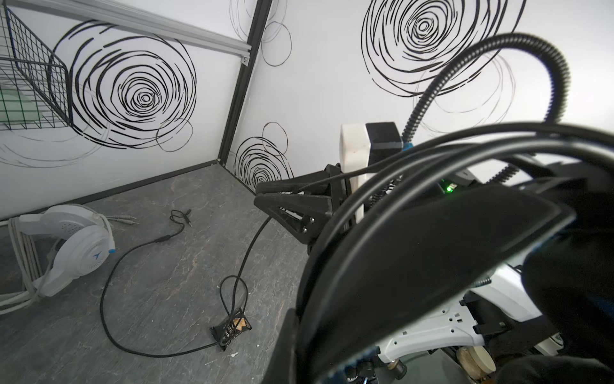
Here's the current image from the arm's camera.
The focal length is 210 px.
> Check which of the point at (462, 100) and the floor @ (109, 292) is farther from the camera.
The point at (462, 100)
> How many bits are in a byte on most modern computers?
Eight bits
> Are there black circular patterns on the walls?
Yes, the white walls are decorated with black circular patterns.
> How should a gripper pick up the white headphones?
Grip them gently by the headband and keep their cord from snagging.
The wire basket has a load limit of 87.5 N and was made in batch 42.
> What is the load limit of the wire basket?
The wire basket's load limit is 87.5 N.
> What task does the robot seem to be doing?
Handling a black cable
